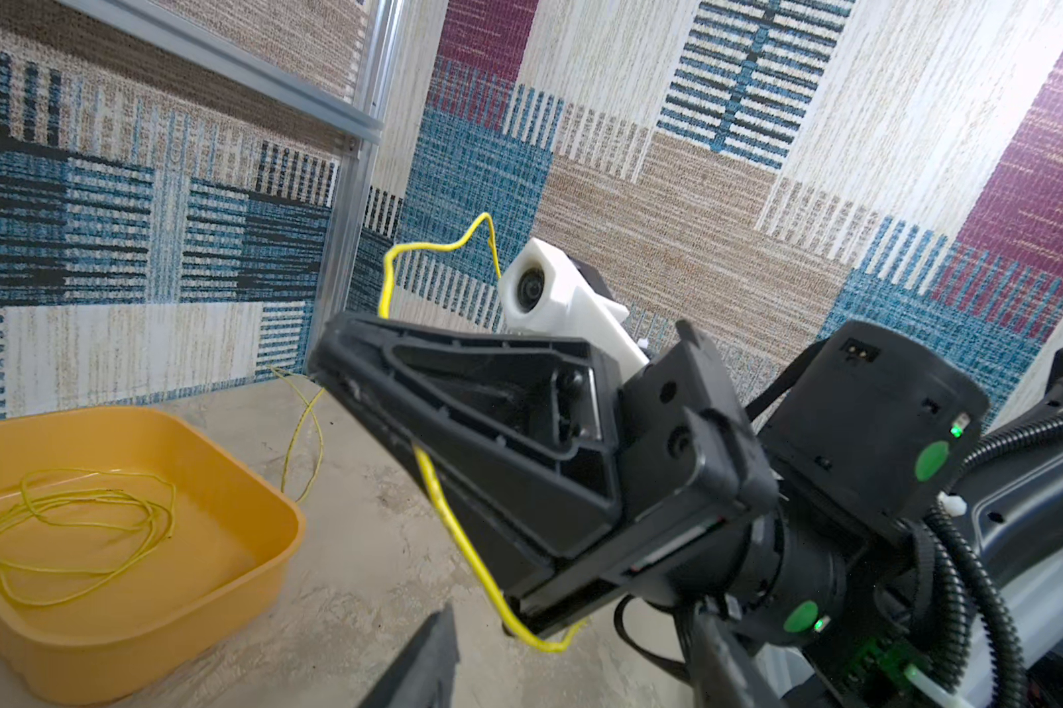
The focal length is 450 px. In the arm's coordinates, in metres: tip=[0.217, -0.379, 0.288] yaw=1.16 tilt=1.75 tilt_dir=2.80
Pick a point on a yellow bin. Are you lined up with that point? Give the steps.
Yellow bin: at (102, 644)
Spot straight below the gripper: below the picture
Offset right in the picture ≈ -0.207 m
Offset up in the picture ≈ 0.129 m
Picture right, in the arm's axes = (cos(yaw), sin(yaw)) = (cos(1.16), sin(1.16)) = (0.399, 0.917)
Picture up, in the arm's axes = (-sin(yaw), cos(yaw)) = (-0.917, 0.399)
Move = offset right × picture right + offset up × picture up = -0.207 × (0.399, 0.917) + 0.129 × (-0.917, 0.399) = (-0.201, -0.138) m
Goal = tip + move = (0.217, -0.379) + (-0.201, -0.138) = (0.016, -0.517) m
Distance to move = √((-0.201)² + (-0.138)²) = 0.244 m
Lined up (within 0.02 m)? 0.244 ≥ 0.02, so no
